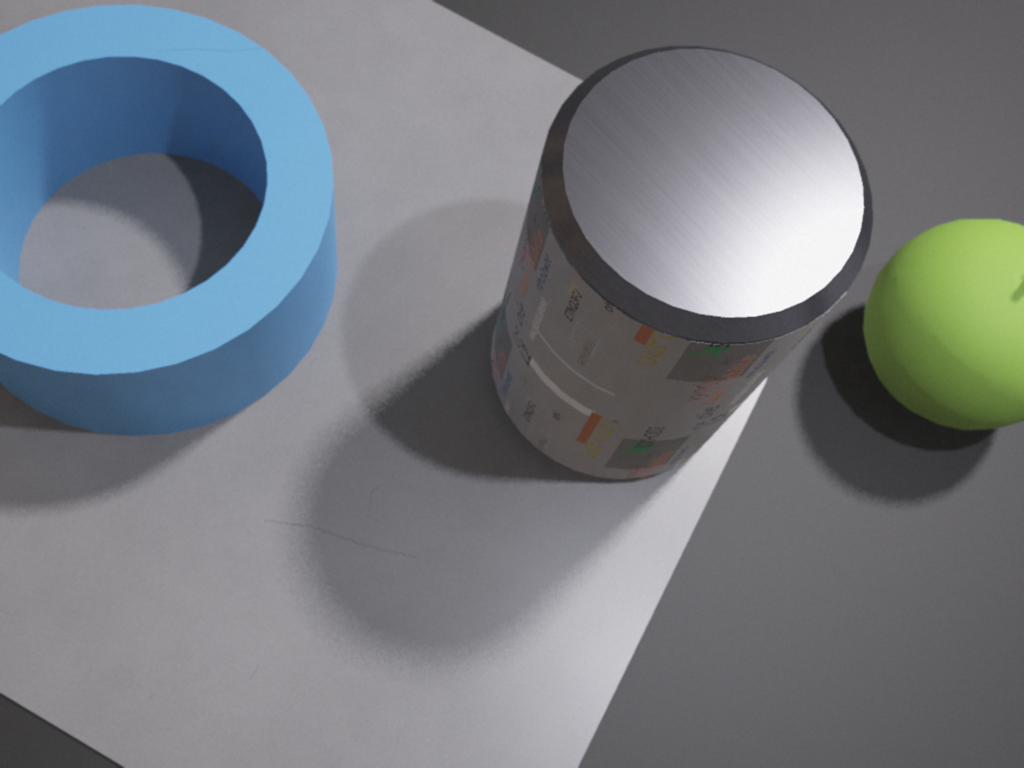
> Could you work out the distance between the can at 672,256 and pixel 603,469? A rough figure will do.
Taking depth into account, the can at 672,256 and pixel 603,469 are 10cm apart.
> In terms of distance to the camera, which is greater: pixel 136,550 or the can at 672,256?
From the camera's viewpoint, the farther of pixel 136,550 and the can at 672,256 is pixel 136,550.
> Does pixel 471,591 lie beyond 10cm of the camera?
yes
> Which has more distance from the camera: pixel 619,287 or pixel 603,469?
Of pixel 603,469 and pixel 619,287, the one farther from the camera is pixel 603,469.
